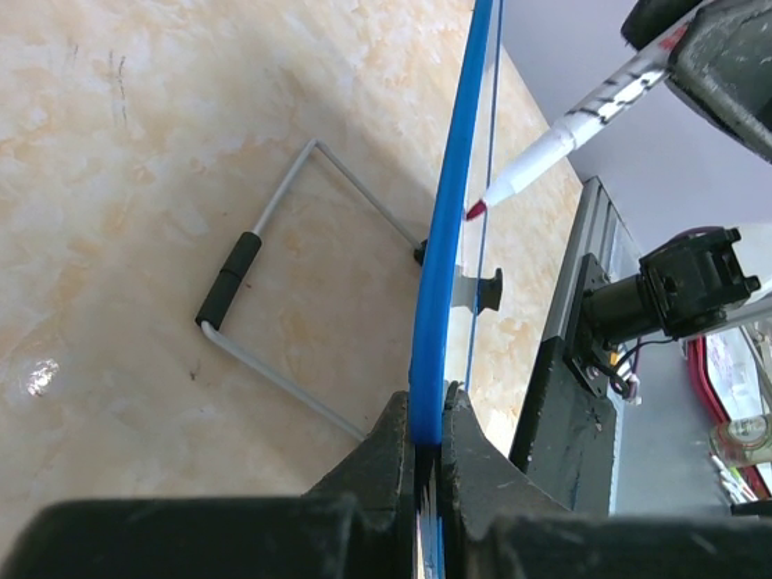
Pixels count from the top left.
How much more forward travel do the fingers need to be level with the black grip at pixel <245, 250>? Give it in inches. I'd say 4.5 inches.
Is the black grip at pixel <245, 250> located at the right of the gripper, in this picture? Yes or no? no
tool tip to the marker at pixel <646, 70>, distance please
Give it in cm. 10.7 centimeters.
